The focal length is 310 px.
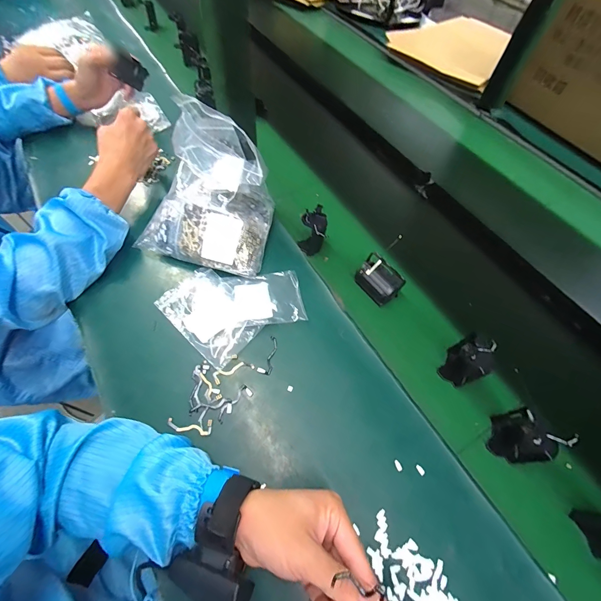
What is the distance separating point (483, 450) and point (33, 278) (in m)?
0.620

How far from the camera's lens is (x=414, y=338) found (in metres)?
0.466

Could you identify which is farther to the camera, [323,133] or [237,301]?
[323,133]

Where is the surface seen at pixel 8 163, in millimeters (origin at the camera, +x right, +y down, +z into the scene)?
(-756, -354, 803)

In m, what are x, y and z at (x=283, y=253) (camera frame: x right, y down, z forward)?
(-0.029, -0.078, 0.517)

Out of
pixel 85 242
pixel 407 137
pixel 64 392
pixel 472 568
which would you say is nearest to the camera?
pixel 472 568

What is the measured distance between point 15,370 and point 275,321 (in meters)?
0.551

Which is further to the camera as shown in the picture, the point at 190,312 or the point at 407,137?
the point at 407,137

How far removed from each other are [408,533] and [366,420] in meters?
0.121

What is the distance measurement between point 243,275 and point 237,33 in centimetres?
29.9

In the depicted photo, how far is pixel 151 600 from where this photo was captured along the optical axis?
1.055ft

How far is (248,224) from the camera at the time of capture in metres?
0.487

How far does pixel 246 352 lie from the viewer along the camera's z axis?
1.413ft

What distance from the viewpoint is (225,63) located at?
1.257 ft

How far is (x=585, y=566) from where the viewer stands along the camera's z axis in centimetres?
34.0

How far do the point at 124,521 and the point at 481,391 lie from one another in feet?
1.448

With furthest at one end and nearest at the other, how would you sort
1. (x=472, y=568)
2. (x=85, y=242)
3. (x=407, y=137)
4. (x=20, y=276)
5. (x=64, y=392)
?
(x=407, y=137)
(x=64, y=392)
(x=85, y=242)
(x=20, y=276)
(x=472, y=568)

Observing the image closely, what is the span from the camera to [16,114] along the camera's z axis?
0.616m

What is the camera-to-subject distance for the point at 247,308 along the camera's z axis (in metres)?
0.457

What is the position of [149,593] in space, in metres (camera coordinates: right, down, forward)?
(-0.157, 0.306, 0.325)

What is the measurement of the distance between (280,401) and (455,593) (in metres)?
0.263

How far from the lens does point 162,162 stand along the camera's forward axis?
61.8cm
